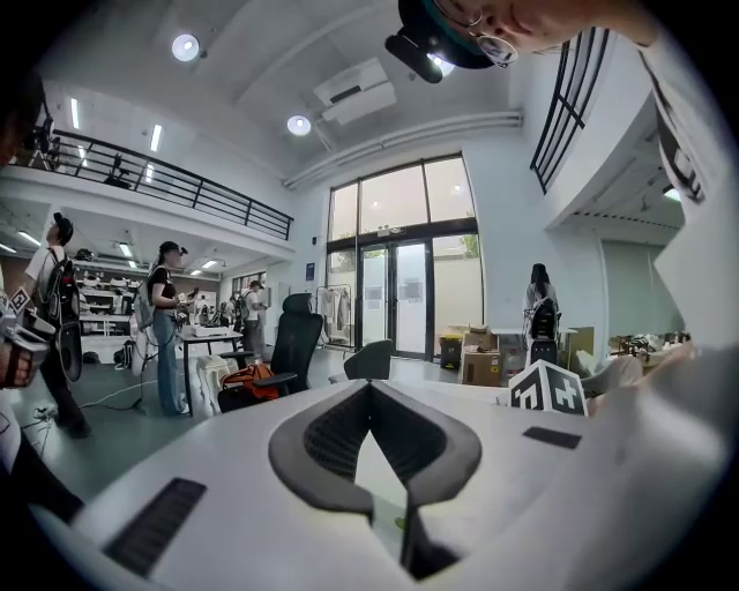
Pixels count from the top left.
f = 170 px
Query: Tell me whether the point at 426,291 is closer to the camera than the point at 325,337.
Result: yes
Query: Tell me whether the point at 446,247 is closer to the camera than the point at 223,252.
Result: yes
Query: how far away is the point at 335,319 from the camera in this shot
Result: about 3.80 m
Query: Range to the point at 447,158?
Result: about 3.16 m
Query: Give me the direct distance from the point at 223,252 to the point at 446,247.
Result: about 5.64 m
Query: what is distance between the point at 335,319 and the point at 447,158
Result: about 4.46 m
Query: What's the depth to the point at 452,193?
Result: about 3.13 m
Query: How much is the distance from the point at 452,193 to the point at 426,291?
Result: about 2.14 m
